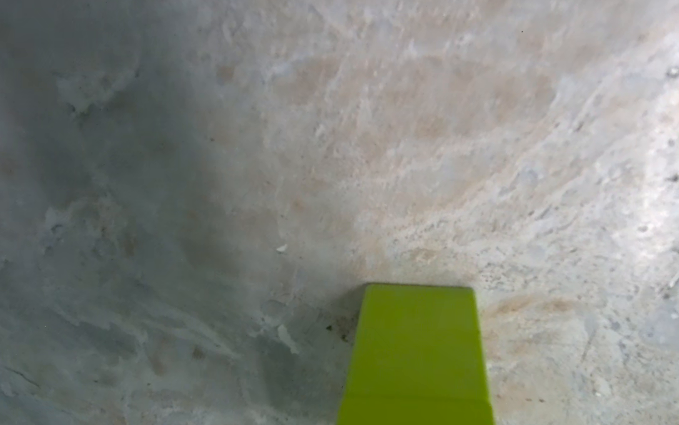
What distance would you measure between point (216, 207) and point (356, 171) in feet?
0.133

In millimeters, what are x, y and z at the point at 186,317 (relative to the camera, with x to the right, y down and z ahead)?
(-48, 32, 142)

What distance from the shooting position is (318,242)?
119mm

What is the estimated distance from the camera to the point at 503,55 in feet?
0.291

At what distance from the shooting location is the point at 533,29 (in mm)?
85

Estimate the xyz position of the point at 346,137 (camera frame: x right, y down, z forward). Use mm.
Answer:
(3, -17, 105)

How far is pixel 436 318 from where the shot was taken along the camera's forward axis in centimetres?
10.3

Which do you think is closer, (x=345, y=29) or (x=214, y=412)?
(x=345, y=29)

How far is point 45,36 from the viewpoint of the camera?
11.2 cm

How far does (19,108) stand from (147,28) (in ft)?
0.139

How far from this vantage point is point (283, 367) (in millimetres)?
143

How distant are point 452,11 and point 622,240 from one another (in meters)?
0.068

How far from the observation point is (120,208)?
0.128 metres

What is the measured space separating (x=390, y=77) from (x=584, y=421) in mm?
122

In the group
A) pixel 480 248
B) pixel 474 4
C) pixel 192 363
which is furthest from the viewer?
pixel 192 363

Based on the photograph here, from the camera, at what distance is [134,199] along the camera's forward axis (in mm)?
126

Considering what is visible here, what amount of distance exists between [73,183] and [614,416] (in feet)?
0.578

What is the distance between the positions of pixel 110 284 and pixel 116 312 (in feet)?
0.035

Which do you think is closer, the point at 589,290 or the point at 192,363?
the point at 589,290

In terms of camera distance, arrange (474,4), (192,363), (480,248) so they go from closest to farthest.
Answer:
(474,4) → (480,248) → (192,363)

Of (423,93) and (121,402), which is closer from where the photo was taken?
(423,93)

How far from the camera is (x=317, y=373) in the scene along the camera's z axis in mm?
141

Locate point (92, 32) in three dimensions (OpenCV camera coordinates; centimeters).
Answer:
(-5.4, -3.7, 10.8)
